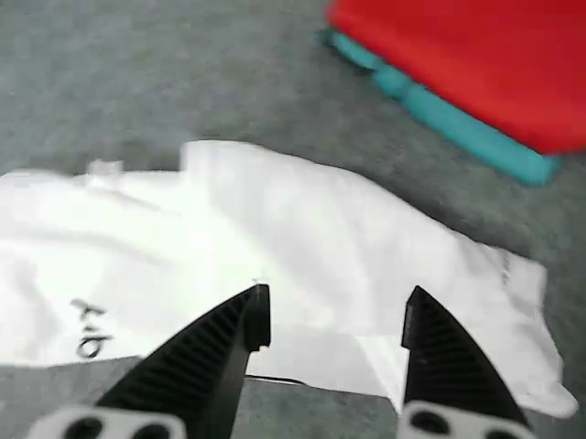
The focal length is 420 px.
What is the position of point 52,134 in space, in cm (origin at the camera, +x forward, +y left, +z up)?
(25.4, 14.0, 4.9)

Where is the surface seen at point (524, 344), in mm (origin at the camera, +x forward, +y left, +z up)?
(231, -133, -71)

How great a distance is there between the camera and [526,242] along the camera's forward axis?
24.9 centimetres

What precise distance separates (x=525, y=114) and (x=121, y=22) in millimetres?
238

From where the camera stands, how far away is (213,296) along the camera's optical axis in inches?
9.44

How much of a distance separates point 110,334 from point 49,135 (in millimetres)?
125

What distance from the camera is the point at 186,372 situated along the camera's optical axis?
0.288 feet

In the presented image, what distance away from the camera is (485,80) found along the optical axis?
219 millimetres

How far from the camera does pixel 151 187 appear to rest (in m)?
0.244

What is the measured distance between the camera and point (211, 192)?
0.241m

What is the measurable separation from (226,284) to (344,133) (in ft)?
0.376

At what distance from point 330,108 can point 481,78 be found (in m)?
0.083

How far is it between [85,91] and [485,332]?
0.895 ft

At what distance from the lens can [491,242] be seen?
24.9 cm

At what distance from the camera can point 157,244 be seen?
9.49 inches

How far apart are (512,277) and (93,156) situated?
0.837 ft

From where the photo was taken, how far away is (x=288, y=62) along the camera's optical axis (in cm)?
25.6

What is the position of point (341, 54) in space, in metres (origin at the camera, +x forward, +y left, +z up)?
(0.255, -0.036, 0.098)
